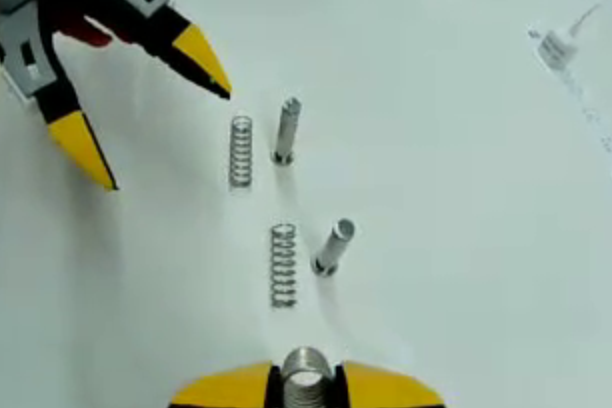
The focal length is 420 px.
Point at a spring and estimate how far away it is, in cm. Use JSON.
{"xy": [285, 233], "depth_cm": 27.1}
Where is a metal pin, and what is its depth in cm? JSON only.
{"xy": [329, 261], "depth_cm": 24.5}
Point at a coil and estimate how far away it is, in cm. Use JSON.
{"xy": [307, 371], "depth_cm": 11.5}
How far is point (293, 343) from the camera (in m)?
0.23
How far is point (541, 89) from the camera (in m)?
0.40
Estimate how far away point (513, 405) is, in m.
0.23
